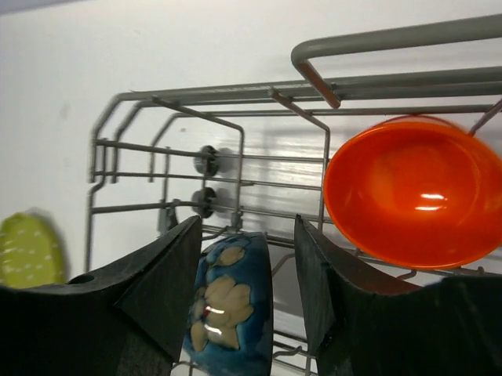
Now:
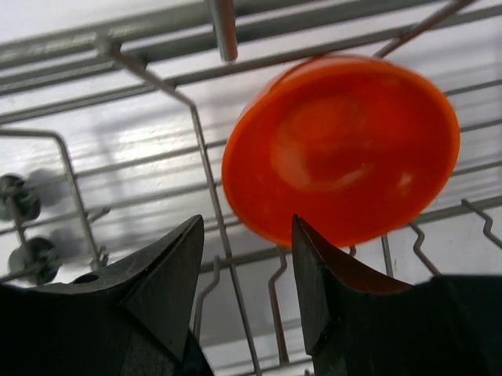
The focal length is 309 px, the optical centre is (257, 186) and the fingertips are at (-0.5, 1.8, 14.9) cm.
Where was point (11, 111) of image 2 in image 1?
[223, 110]
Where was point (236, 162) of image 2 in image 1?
[335, 172]
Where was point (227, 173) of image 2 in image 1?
[327, 181]
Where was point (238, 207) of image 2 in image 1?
[331, 210]
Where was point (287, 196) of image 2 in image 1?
[373, 212]
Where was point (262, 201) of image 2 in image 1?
[352, 211]
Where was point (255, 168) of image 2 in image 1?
[353, 182]
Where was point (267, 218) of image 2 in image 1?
[353, 225]
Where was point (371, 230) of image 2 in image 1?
[430, 261]
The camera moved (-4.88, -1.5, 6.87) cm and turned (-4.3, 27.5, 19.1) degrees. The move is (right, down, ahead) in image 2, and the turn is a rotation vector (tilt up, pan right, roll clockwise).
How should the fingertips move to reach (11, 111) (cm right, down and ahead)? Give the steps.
Same point in image 1: (223, 110)
Lens distortion: small
Without the rotation = (223, 110) rotated by (4.3, -27.5, -19.1) degrees = (14, 113)
Disparity in x = 14 - 11 = 3 px, too small to triangulate
Estimated depth ≈ 21.8 cm
Right of the camera ≈ -17.6 cm
Down from the camera ≈ -5.4 cm
Offset = (right, down, depth) - fingertips = (-17.6, -5.4, 21.8) - (-0.5, 1.8, 14.9) = (-17.1, -7.2, 6.9) cm
Between the fingers? no
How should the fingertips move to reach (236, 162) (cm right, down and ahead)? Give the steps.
Same point in image 1: (335, 172)
Lens distortion: small
Without the rotation = (335, 172) rotated by (4.3, -27.5, -19.1) degrees = (173, 149)
Disparity in x = 173 - 236 = -63 px
Pixels from centre = 173 - 257 = -84 px
Depth = (focal length * move right - pixels from centre * move ahead) / disparity = (309 * (-4.88) - (-84) * 6.87) / (-63) = (-1507.92 - (-577.08)) / (-63) = -930.84 / (-63) = 14.8 cm
Right of the camera = (x - centre x) * depth / focal length = (236 - 257) * 14.8 / 309 = -1.0 cm
Down from the camera = (y - centre y) * depth / focal length = (162 - 186) * 14.8 / 309 = -1.1 cm
Offset = (right, down, depth) - fingertips = (-1.0, -1.1, 14.8) - (-0.5, 1.8, 14.9) = (-0.5, -2.9, -0.1) cm
Between the fingers? no
